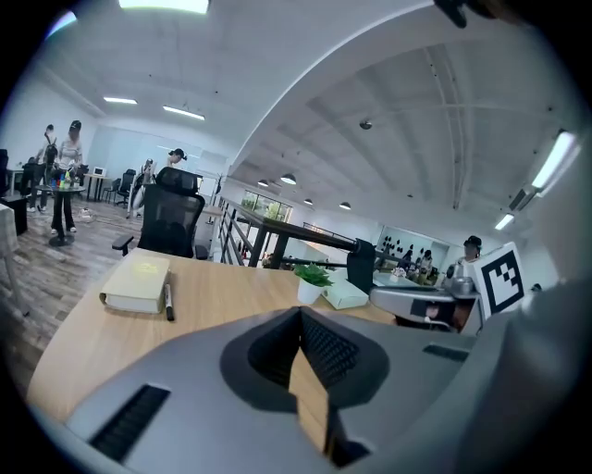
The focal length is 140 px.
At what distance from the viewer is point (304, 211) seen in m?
7.895

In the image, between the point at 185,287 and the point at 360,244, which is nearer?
the point at 185,287

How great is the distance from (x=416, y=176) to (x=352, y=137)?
7.523 ft

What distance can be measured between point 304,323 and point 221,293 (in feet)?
1.394

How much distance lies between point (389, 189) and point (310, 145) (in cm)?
350.4

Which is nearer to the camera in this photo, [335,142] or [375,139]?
[375,139]

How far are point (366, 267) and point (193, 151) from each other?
5.716 m

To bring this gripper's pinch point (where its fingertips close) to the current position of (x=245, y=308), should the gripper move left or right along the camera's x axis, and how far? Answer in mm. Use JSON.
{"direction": "left", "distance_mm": 163}

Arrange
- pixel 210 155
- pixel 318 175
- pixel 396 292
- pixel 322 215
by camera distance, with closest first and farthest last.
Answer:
pixel 396 292 → pixel 210 155 → pixel 318 175 → pixel 322 215

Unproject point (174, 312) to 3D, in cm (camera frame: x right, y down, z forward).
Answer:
(-30.6, 18.8, 26.0)

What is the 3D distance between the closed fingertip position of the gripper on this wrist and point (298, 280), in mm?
652

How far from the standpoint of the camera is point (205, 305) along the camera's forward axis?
33.6 centimetres

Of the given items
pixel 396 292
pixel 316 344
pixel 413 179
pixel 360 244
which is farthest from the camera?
pixel 413 179

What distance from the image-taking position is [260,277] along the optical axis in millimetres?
629

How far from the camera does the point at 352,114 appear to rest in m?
2.283

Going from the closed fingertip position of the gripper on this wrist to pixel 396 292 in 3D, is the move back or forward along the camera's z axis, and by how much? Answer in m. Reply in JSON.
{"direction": "forward", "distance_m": 0.036}

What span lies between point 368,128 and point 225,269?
266.9 centimetres

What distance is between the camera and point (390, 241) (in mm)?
5733

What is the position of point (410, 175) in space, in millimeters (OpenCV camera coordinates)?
(3517, -1935, 3350)

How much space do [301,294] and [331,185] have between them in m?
6.765

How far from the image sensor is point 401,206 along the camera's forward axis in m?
4.803

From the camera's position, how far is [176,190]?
2.965 feet

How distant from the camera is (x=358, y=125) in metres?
2.534

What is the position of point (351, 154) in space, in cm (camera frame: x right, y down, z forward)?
(169.8, -258.6, 372.7)

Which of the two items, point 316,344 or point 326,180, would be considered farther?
point 326,180

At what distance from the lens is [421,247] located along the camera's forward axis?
4653mm

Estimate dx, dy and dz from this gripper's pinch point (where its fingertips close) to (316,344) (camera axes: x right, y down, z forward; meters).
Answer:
(0.006, 0.019, -0.029)
